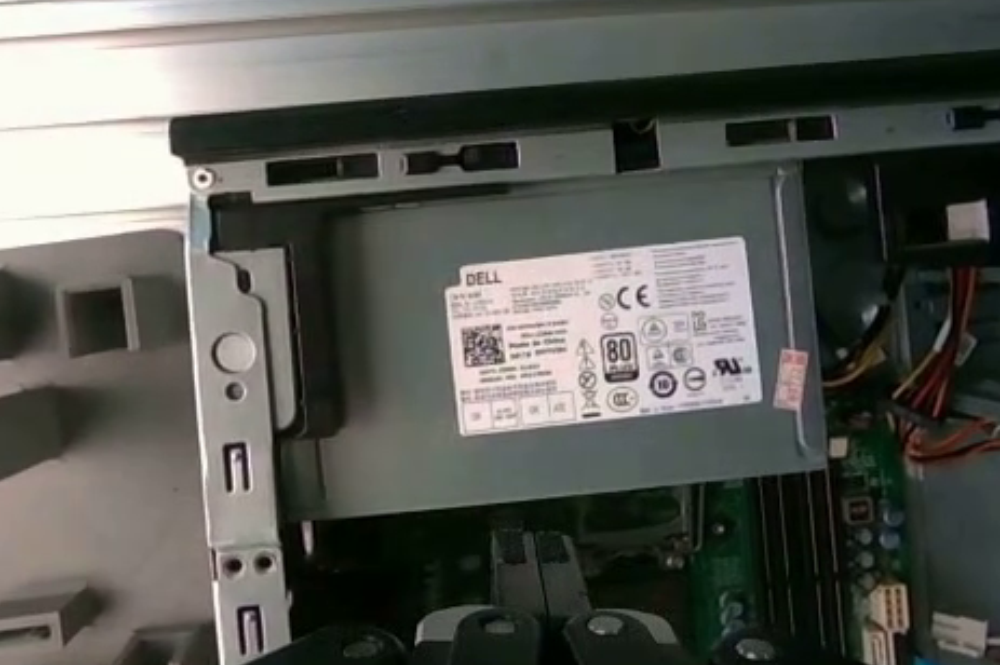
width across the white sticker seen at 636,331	4 centimeters
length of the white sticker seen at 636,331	8 centimeters
